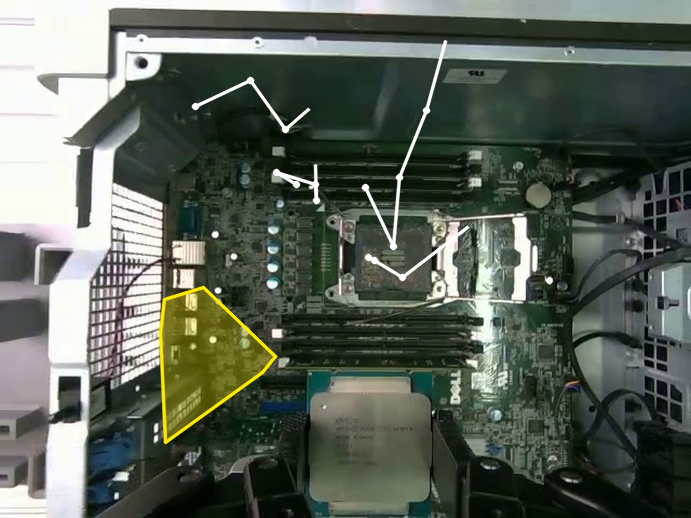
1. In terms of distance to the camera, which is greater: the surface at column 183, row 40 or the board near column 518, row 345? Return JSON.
{"answer": "board near column 518, row 345"}
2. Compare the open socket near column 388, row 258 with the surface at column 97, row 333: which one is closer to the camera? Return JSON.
{"answer": "surface at column 97, row 333"}
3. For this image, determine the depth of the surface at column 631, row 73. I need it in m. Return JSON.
{"answer_m": 0.204}
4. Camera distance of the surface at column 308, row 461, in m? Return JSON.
{"answer_m": 0.149}
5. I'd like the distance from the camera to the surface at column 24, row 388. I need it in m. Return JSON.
{"answer_m": 0.339}
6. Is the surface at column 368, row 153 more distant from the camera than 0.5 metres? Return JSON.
{"answer": false}
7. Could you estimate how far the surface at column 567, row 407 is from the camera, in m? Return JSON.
{"answer_m": 0.334}
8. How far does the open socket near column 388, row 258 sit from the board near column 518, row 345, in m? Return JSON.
{"answer_m": 0.123}
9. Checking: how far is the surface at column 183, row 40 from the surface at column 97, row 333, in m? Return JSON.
{"answer_m": 0.136}
